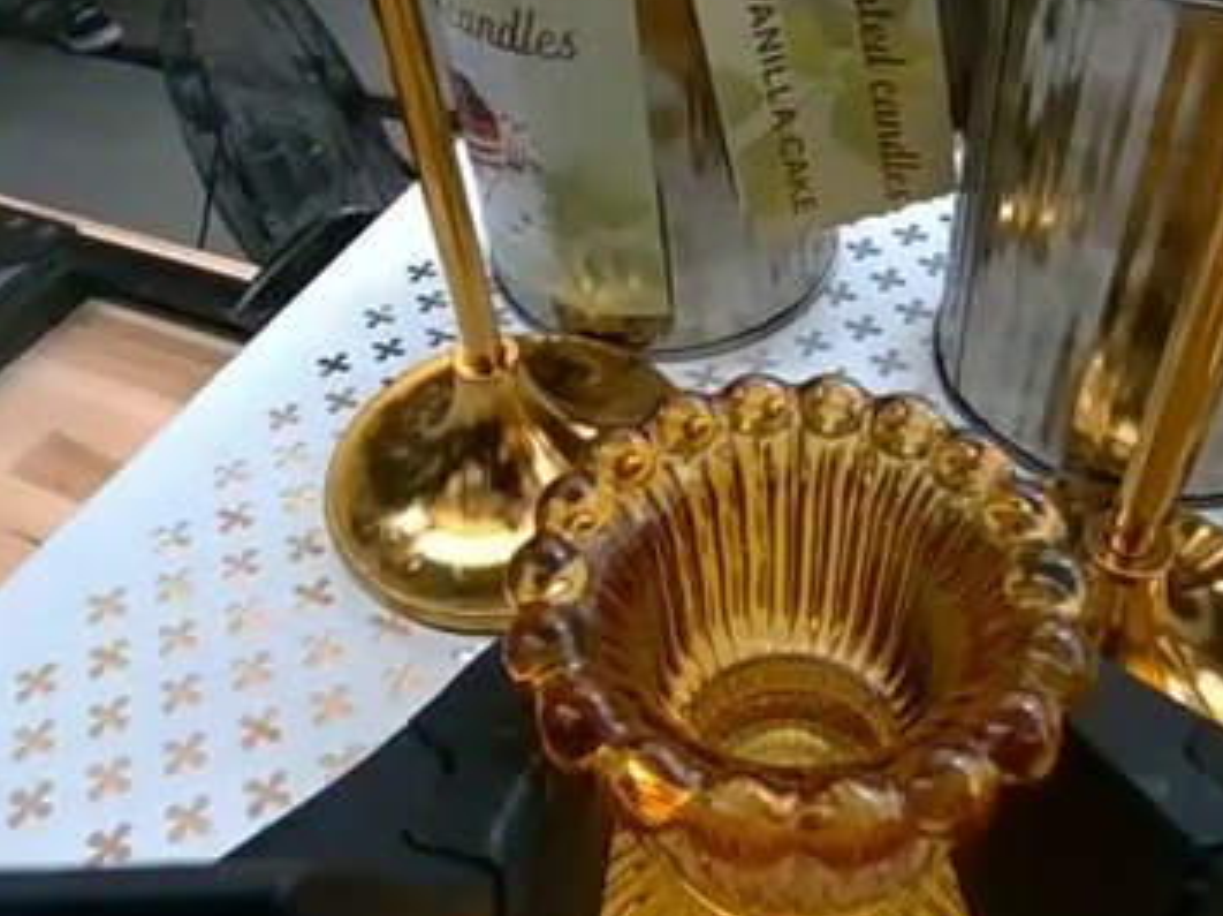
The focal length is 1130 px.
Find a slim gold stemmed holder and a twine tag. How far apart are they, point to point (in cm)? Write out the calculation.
Slim gold stemmed holder: at (475, 430), depth ≈ 18.2 cm
Twine tag: at (820, 29), depth ≈ 16.7 cm
Difference in the image plane ≈ 8.0 cm
Depth difference = 18.2 − 16.7 = 1.5 cm
Straight-line distance = √(difference in the image plane² + depth difference²) = √(8.0² + 1.5²) = 8.1 cm
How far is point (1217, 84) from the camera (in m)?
0.14
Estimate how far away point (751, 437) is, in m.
0.09
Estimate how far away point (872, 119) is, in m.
0.18
